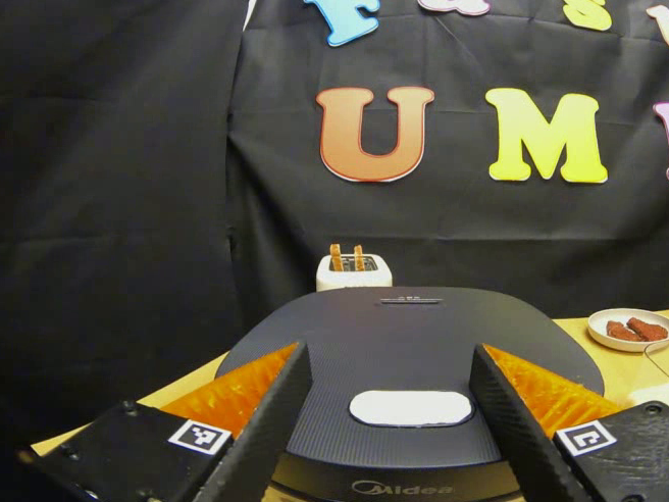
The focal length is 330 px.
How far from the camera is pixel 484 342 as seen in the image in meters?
0.175

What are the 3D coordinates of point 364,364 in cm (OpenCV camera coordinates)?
(1.4, 7.0, 16.5)

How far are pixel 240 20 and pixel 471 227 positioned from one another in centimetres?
99.7

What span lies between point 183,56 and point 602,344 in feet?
3.989

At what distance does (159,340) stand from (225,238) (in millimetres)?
366

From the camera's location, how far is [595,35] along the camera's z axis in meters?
0.525

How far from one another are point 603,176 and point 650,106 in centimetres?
33.9

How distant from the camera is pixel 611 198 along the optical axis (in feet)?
2.038

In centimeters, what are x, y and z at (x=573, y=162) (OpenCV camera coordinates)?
(62.1, -25.9, 65.6)

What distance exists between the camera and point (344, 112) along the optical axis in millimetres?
795

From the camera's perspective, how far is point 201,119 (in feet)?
2.473

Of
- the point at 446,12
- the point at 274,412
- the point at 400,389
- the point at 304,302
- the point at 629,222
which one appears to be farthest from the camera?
the point at 446,12

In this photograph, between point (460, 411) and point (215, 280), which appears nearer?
point (460, 411)

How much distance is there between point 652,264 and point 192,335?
1300 mm

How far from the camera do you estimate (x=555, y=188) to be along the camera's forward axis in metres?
0.682

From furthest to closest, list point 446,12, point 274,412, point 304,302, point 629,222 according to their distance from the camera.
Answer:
1. point 446,12
2. point 629,222
3. point 304,302
4. point 274,412

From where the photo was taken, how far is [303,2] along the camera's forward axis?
2.512ft

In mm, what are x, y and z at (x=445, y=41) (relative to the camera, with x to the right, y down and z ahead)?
(281, -672, 699)

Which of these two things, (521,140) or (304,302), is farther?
(521,140)

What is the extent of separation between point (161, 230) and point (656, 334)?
1.097m

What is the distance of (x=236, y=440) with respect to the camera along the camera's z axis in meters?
0.081

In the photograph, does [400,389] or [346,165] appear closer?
[400,389]

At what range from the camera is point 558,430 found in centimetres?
6.9
